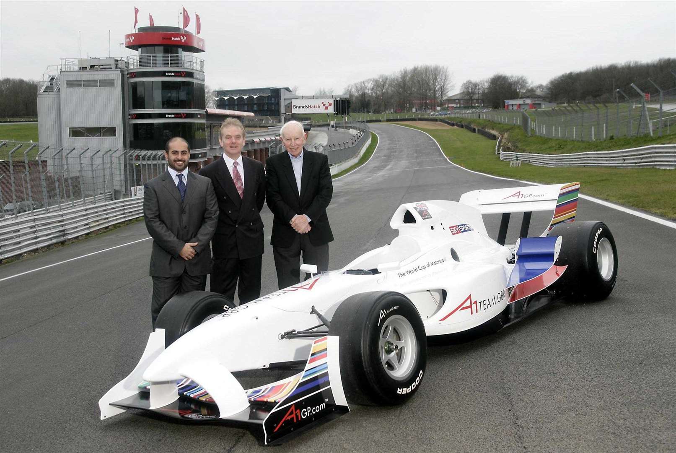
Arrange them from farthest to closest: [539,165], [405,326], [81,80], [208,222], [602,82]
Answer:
[602,82] > [81,80] > [539,165] > [208,222] > [405,326]

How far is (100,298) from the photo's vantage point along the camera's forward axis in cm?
907

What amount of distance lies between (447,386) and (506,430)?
0.82 meters

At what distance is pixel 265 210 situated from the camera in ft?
71.7

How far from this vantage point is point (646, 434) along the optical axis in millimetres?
3621

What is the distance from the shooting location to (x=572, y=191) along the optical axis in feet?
25.8

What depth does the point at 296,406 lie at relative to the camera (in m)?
3.73

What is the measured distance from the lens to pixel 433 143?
77.1 metres

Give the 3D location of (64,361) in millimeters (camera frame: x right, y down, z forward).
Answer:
(-2601, 1283, 5973)

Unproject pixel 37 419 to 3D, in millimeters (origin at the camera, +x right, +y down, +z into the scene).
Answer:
(-2146, 1378, 4488)

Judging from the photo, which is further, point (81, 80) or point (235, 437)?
point (81, 80)

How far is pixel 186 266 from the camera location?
17.5 ft

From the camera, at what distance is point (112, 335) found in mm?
6719

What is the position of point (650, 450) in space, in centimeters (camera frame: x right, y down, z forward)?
(171, 122, 344)

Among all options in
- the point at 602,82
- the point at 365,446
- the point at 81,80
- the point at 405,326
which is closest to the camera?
the point at 365,446

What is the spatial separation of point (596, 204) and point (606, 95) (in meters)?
26.0

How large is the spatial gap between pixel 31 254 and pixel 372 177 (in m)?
25.2

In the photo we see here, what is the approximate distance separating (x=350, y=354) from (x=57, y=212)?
15.7m

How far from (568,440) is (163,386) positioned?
8.23ft

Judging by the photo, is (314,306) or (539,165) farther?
(539,165)

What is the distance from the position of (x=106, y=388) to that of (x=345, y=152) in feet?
170

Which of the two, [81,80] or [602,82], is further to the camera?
[602,82]

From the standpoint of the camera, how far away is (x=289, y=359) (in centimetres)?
466
